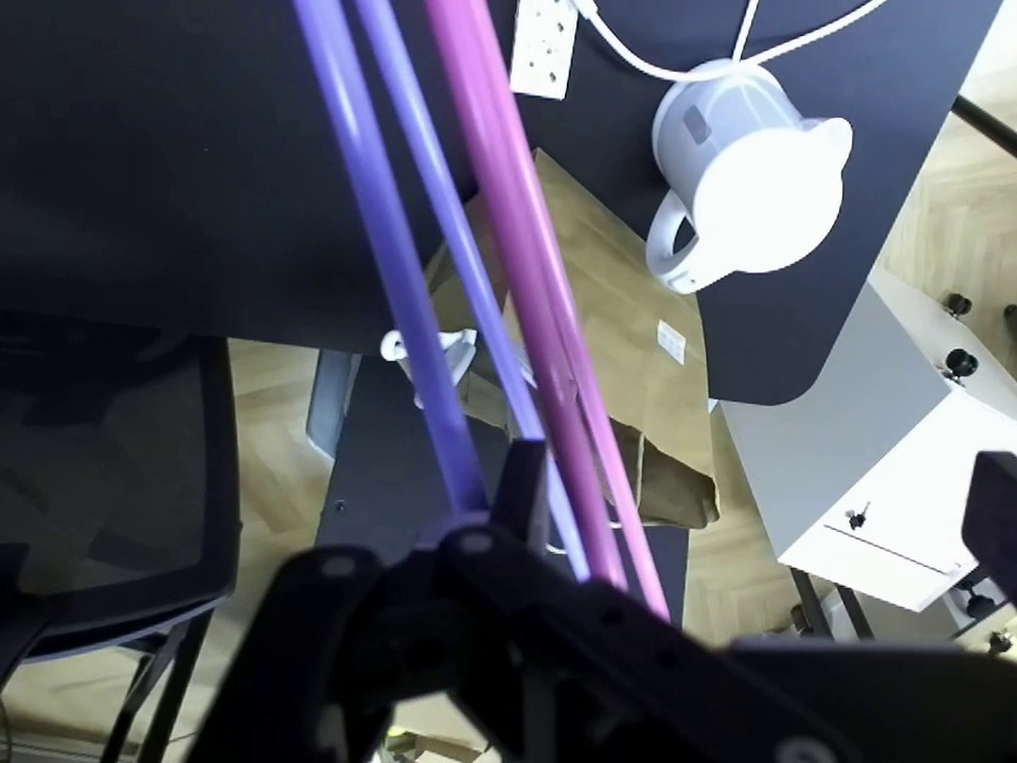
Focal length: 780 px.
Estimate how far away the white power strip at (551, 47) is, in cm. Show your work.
Physical size ~ 5.0 cm
Opposite edges: (514, 44), (572, 50)
Size in the image = sqrt((572 - 514)**2 + (50 - 44)**2) = 58 px
Depth = focal length * physical size / size in the image = 780 * 5.0 / 58 = 67.2 cm
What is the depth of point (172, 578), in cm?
76.8
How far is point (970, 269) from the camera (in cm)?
182.4
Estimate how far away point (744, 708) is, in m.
0.075
